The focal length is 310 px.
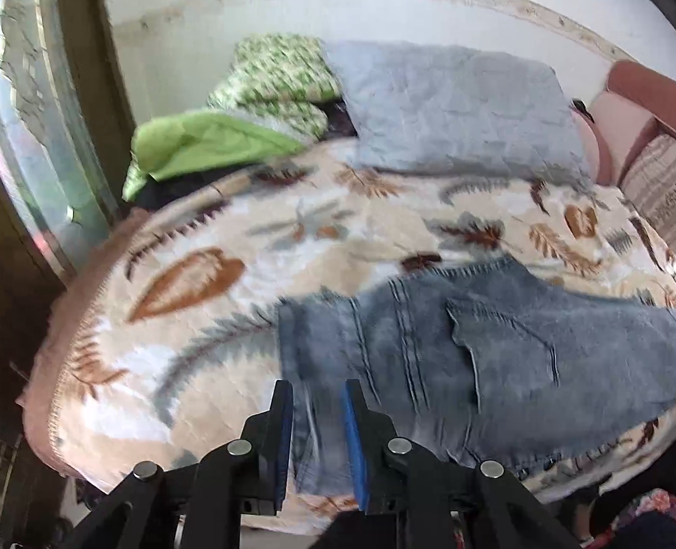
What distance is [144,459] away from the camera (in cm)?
19.8

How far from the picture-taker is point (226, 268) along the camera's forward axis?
0.371 metres

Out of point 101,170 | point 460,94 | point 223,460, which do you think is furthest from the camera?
point 101,170

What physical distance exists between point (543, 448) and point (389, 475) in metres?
0.236

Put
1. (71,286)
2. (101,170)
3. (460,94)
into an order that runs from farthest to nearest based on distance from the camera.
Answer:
(101,170), (460,94), (71,286)

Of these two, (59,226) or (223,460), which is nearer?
(223,460)

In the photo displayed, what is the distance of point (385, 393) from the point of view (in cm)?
22.0

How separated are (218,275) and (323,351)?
0.189 metres

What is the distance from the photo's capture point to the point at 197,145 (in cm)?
52.7

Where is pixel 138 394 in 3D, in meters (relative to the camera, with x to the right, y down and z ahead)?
(-0.196, 0.114, 0.239)

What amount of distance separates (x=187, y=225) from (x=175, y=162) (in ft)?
0.581

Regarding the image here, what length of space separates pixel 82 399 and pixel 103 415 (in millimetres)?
43

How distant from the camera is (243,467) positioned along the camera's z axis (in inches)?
2.45

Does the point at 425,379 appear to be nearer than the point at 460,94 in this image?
Yes

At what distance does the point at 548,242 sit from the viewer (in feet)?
1.431

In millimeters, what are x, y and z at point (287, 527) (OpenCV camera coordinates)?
(-36, 197, 179)

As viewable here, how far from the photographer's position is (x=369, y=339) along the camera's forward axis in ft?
0.799

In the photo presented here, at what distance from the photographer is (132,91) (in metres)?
0.790

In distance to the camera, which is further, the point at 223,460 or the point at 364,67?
the point at 364,67

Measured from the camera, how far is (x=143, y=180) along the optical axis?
510 mm

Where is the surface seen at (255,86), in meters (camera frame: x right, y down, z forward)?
(-0.164, -0.407, 0.551)

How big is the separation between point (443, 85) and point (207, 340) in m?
0.680

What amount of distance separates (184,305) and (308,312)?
0.159m
